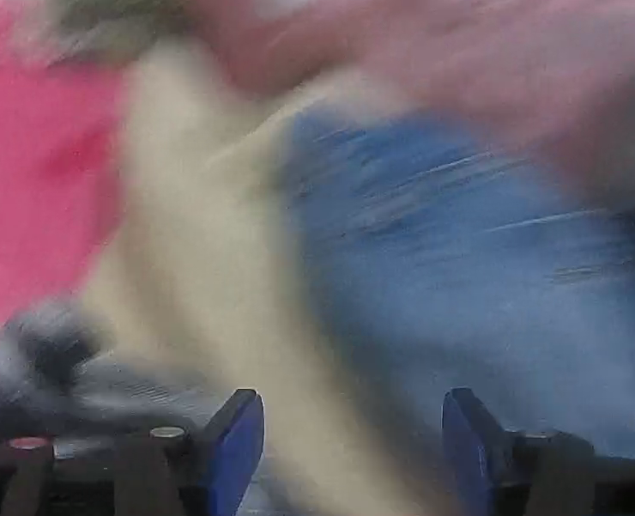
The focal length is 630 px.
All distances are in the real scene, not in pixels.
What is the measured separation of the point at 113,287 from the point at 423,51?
22.1 centimetres

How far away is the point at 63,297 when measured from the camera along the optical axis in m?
0.292

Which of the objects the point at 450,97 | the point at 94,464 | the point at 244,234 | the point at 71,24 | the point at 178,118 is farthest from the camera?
the point at 71,24

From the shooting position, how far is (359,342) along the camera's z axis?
0.699 feet

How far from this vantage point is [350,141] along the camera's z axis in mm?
255

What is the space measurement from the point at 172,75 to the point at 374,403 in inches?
8.24

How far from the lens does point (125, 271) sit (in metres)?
0.277

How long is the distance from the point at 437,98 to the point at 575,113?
8.2 centimetres

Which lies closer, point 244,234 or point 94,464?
point 94,464

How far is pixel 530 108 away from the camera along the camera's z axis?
13.47 inches

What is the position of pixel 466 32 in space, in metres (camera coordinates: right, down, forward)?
(0.085, -0.131, 0.348)

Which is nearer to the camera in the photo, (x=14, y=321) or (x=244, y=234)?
(x=14, y=321)

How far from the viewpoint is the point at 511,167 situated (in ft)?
0.910

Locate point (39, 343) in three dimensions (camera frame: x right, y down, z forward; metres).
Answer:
(-0.100, 0.031, 0.213)

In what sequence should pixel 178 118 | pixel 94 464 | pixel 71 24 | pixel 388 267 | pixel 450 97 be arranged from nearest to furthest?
1. pixel 94 464
2. pixel 388 267
3. pixel 178 118
4. pixel 450 97
5. pixel 71 24

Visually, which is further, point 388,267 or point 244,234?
point 244,234

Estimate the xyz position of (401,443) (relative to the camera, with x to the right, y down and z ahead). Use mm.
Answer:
(28, 63, 211)

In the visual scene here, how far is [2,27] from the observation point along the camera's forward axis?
54.6 centimetres

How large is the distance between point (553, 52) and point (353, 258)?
0.635ft

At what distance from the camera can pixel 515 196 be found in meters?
0.259

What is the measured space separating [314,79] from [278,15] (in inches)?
1.78

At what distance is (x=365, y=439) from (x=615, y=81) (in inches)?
9.11

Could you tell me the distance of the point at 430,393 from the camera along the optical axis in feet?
0.650
